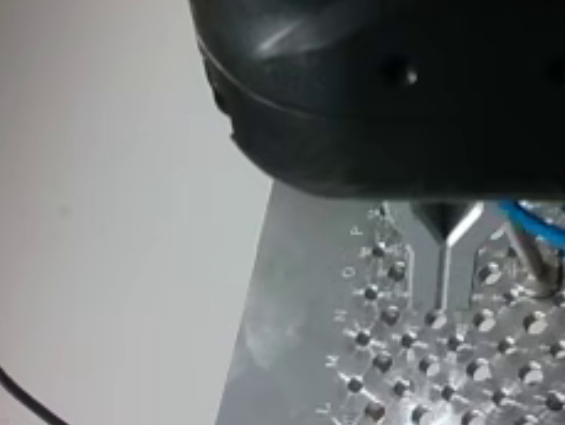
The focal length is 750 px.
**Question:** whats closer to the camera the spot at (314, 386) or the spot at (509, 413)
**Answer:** spot at (509, 413)

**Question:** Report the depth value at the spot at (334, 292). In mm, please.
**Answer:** 328

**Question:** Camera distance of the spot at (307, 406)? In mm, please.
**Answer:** 308

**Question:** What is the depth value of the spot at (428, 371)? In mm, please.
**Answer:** 295

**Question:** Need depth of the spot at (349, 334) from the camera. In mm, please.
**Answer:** 315

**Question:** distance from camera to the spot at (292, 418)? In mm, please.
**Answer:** 309

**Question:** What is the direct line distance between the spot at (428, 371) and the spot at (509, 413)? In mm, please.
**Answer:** 39

